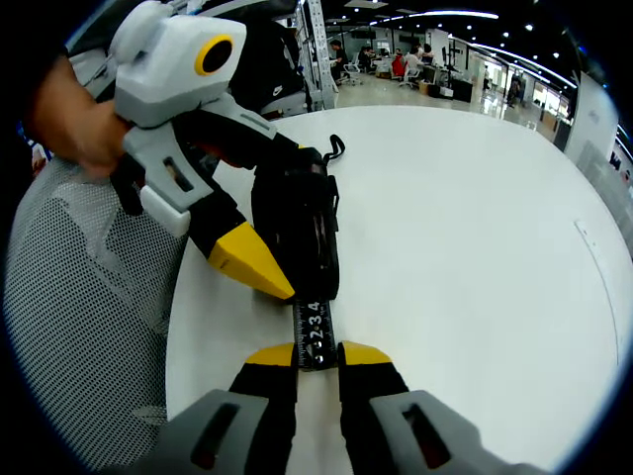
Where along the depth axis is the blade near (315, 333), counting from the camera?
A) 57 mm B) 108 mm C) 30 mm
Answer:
B)
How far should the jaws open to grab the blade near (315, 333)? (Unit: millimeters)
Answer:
21 mm
